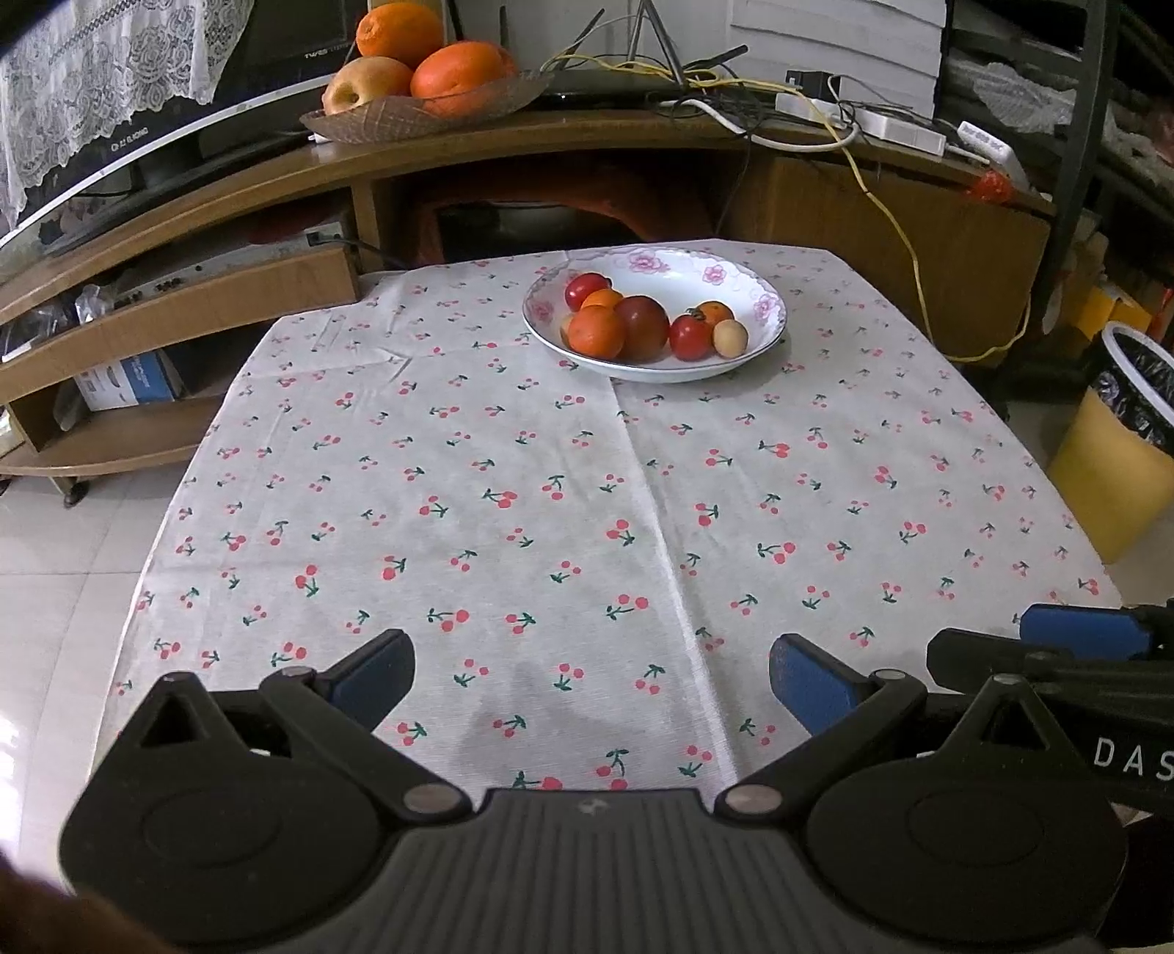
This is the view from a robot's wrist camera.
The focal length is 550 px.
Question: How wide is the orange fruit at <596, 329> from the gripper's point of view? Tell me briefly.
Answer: Probably around 35 mm.

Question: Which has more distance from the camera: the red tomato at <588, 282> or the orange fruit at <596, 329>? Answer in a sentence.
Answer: I think the red tomato.

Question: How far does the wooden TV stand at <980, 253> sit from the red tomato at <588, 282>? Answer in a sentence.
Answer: I'd say 538 mm.

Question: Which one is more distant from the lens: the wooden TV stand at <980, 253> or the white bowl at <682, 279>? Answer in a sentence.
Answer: I'd go with the wooden TV stand.

